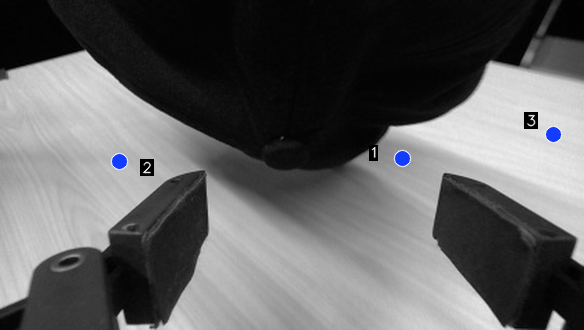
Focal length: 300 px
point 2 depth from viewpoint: 0.30 meters
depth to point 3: 0.30 meters
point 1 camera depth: 0.28 meters
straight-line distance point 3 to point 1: 0.16 meters
